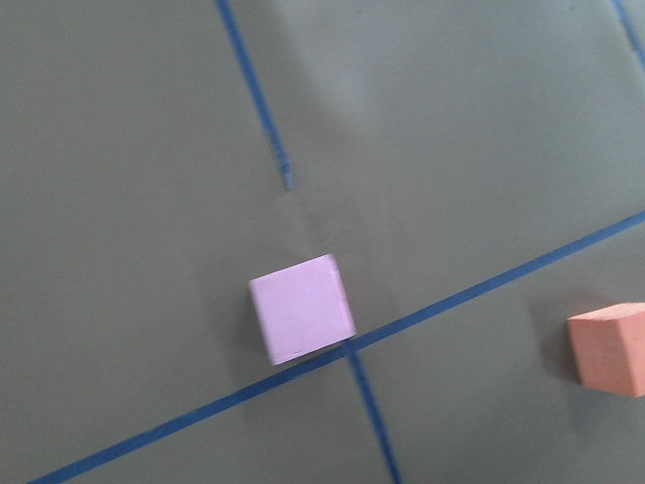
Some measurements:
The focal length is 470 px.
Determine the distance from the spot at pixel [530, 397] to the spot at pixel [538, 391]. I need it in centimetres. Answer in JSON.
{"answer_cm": 1.0}
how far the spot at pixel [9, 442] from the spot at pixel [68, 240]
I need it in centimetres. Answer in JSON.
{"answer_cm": 14.9}
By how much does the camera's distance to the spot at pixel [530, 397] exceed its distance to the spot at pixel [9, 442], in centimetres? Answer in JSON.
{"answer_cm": 7.7}
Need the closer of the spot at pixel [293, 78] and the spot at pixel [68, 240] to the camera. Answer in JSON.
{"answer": "spot at pixel [68, 240]"}
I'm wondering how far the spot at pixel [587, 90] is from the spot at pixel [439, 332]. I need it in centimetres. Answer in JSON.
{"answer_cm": 29.5}
